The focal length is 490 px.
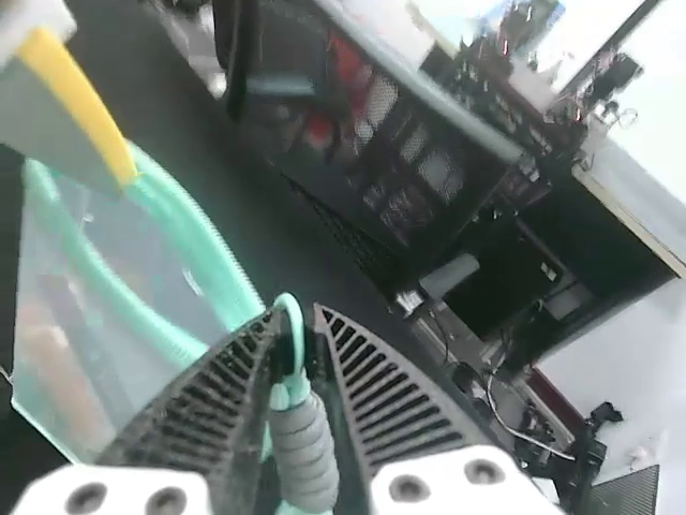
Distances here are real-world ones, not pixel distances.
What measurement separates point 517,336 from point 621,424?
410mm

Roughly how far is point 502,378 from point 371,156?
1164 mm

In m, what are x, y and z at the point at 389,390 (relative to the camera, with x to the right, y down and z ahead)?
(0.010, 0.028, 0.097)

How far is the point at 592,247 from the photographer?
1.395 m

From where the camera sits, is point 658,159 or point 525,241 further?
point 525,241

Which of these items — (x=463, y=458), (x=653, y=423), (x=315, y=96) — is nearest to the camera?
(x=463, y=458)

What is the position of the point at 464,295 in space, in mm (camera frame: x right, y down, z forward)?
(416, 144, 1590)

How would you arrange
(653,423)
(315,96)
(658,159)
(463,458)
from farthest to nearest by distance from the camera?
1. (653,423)
2. (658,159)
3. (315,96)
4. (463,458)

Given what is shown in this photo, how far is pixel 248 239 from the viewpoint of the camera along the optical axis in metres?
0.480

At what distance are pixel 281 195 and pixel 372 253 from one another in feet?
0.638

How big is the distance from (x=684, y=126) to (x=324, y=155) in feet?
3.197

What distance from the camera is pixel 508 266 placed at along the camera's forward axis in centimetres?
151.6

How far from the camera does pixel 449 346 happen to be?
1.512 m

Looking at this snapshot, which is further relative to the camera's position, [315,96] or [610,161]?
[610,161]

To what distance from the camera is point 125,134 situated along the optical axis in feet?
1.617

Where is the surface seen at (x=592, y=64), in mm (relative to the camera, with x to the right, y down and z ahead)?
(529, -387, 1013)

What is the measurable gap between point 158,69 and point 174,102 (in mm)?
65

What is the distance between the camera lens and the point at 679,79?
1.102m

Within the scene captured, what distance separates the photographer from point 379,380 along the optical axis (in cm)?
10.0

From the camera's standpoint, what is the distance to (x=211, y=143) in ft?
1.817

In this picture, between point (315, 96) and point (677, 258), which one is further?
point (677, 258)

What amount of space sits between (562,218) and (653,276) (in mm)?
280

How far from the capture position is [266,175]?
563mm
